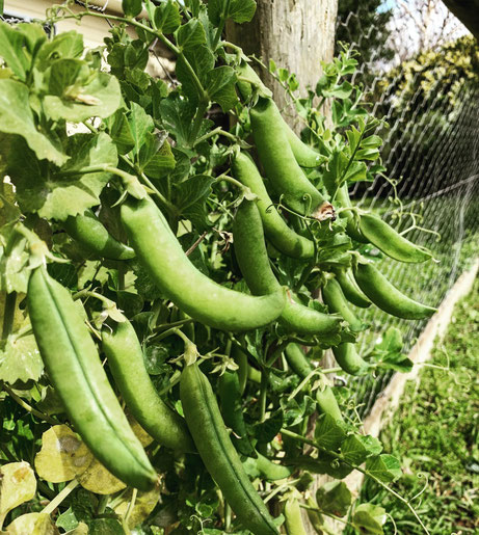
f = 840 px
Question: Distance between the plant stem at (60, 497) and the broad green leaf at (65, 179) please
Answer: 14.5 centimetres.

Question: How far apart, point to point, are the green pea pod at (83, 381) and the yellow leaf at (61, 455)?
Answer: 9.6 centimetres.

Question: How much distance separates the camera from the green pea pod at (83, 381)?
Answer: 27.0 centimetres.

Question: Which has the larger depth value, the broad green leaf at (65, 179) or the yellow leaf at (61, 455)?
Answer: The yellow leaf.

